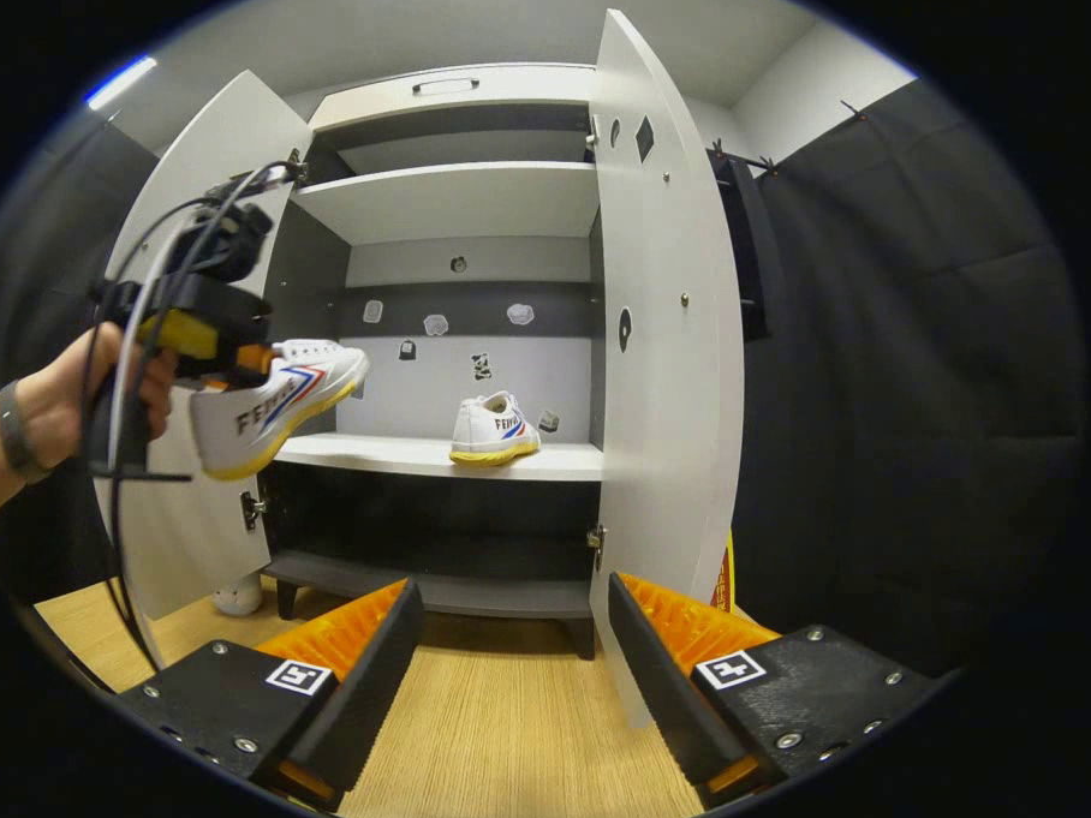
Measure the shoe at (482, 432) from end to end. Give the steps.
True size ~ 8.5 cm
Opposite edges: (453, 439), (527, 422)
Apparent size = sqrt((527 - 453)**2 + (439 - 422)**2) = 76 px
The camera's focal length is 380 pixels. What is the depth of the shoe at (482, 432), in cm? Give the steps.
Distance = focal length * true size / apparent size = 380 * 8.5 / 76 = 42.5 cm
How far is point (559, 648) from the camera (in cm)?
45.8
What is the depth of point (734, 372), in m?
0.16
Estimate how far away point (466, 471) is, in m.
0.41
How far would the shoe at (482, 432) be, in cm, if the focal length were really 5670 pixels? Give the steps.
Distance = focal length * true size / apparent size = 5670 * 8.5 / 76 = 634.1 cm
